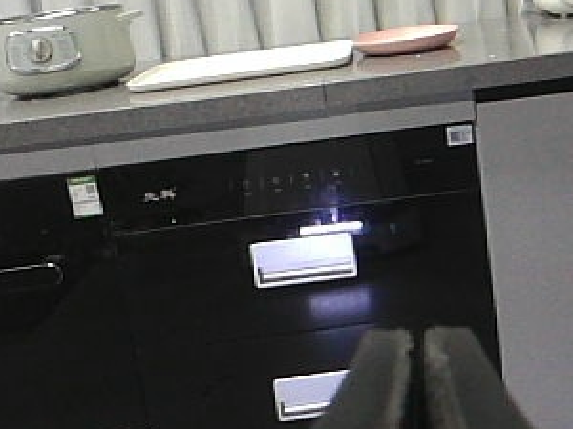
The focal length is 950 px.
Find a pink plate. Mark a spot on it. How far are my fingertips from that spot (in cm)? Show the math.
Where the fingertips would meet: at (421, 399), depth ≈ 12.0 cm
Pink plate: at (417, 39), depth ≈ 161.9 cm
Ahead = object depth - fingertip depth = 161.9 - 12.0 = 149.9 cm
Right of the fingertips ≈ -0.6 cm
Down from the fingertips ≈ -24.4 cm
Straight-line distance = √(ahead² + right² + down²) = √(149.9² + (-0.6)² + (-24.4)²) = 151.9 cm
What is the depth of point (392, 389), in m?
0.098
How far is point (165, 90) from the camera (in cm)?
156.2
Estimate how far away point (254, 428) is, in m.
1.599
